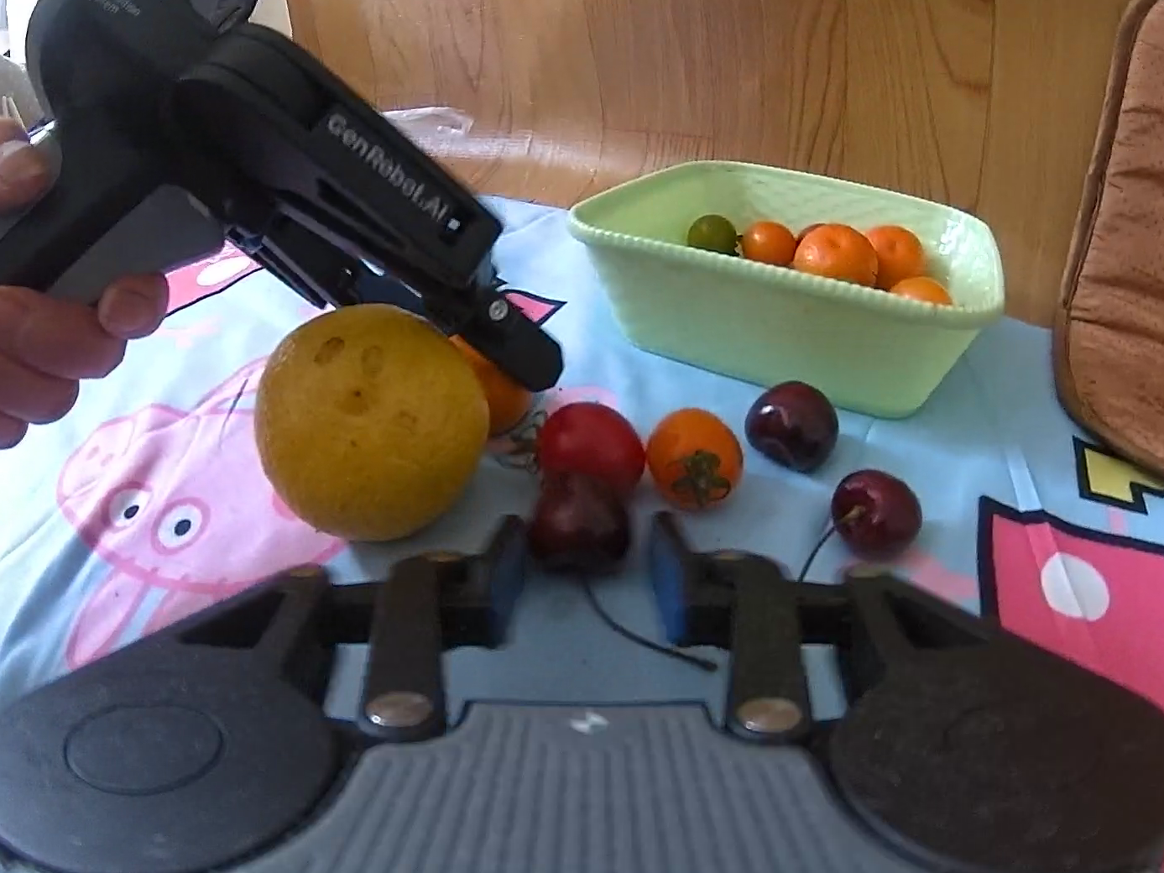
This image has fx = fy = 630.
Operator: To slide the red tomato at x=589, y=444 horizontally in the image until it touches the large yellow fruit at x=371, y=423, which way does the red tomato at x=589, y=444 move, left or right?
Robot: Left.
Operator: Taking error as where the robot ended minus where it should be, in image x increasing rightward: if it should be at the large yellow fruit at x=371, y=423 but ended at the orange tomato at x=694, y=458, is the error positive or negative?
Robot: Positive.
